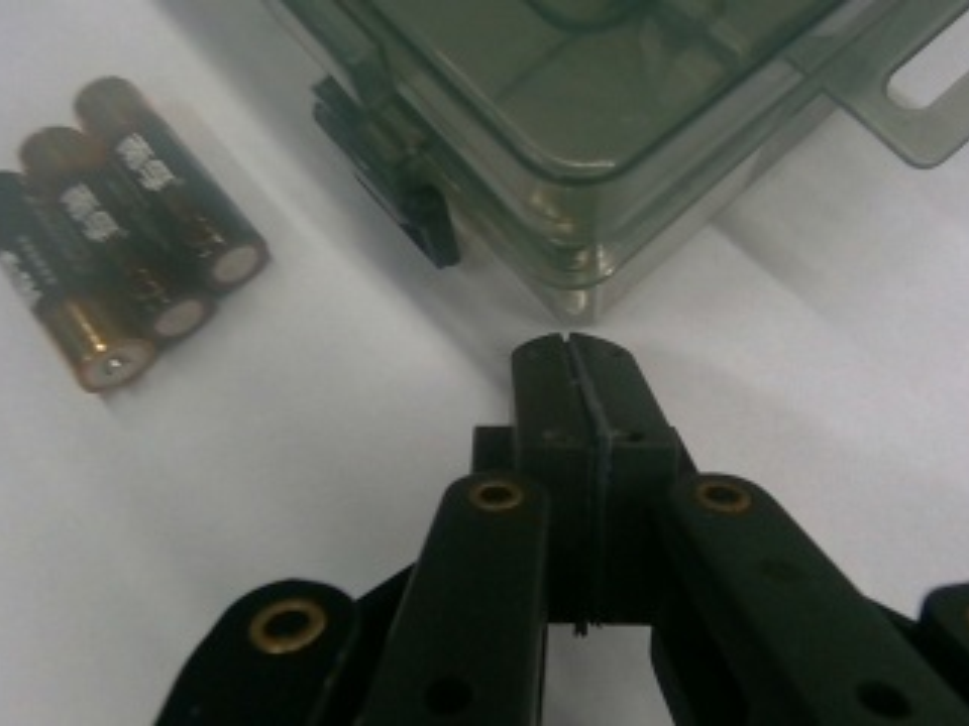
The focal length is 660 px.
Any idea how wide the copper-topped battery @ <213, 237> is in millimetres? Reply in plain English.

About 12 mm across.

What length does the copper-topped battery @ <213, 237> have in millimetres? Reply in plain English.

I'd guess 51 mm.

